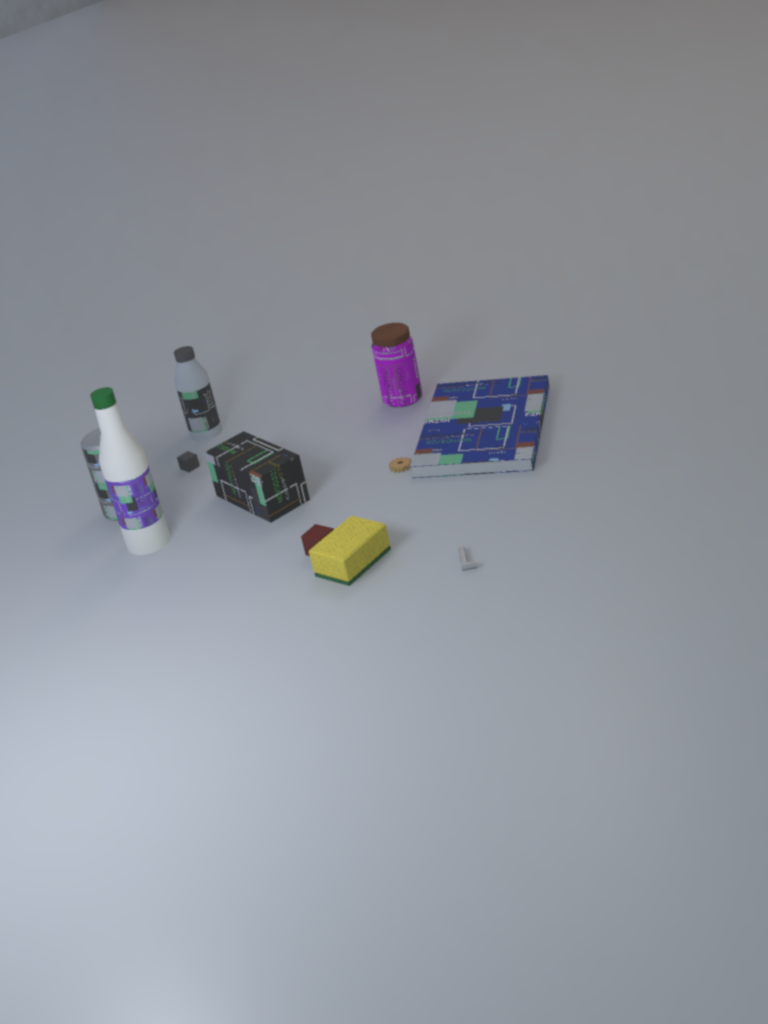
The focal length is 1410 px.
Operator: does the camera sit more than 10 ft from the jar located at (396, 365)
A. No
B. Yes
Robot: A
Operator: The spot at pixel (406, 334) to the bottle located at (128, 479), how far?
A. 0.9 ft
B. 1.6 ft
Robot: B
Operator: Is the spot at pixel (394, 810) less than 8 ft out from the lens?
A. No
B. Yes
Robot: B
